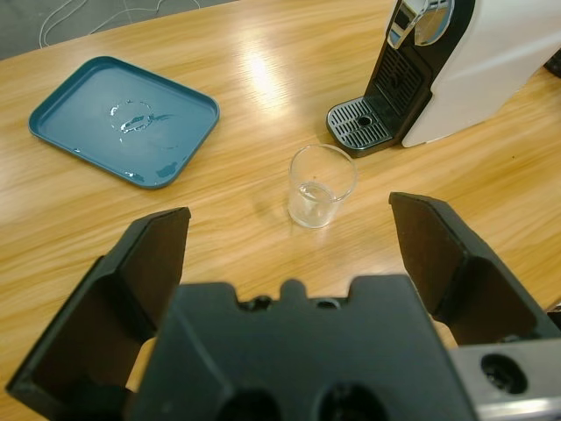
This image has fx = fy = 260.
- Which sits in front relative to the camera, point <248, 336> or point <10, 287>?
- point <248, 336>
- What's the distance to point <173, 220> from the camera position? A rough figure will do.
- 11 cm
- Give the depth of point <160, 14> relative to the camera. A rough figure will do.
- 155 cm
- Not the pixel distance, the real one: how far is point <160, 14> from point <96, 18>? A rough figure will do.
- 38 cm
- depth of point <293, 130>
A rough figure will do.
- 39 cm
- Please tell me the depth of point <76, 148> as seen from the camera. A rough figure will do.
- 35 cm
